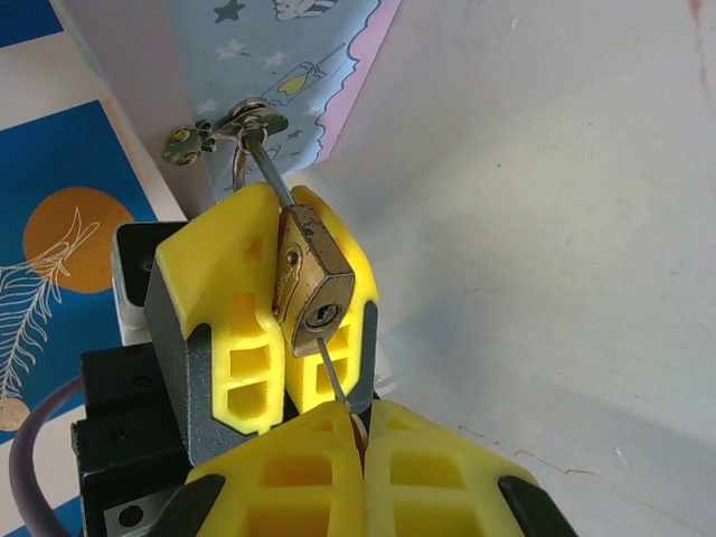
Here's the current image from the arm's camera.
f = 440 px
| the spot at (586, 229) or the spot at (165, 265) farther away | The spot at (165, 265). |
| the spot at (126, 255) ↔ the spot at (24, 361) distance | 62.1 cm. |
| camera-to-spot at (243, 132) distance | 13.2 cm. |
| more distant: the spot at (713, 218) or the spot at (126, 255) | The spot at (126, 255). |
| sensor-to-spot at (40, 452) distance | 64.1 cm. |
| the spot at (24, 361) distance from lens | 63.9 cm. |
| distance between the spot at (243, 132) and the spot at (165, 265) | 4.7 cm. |
| direct distance the spot at (713, 218)–the spot at (586, 229) | 2.5 cm. |
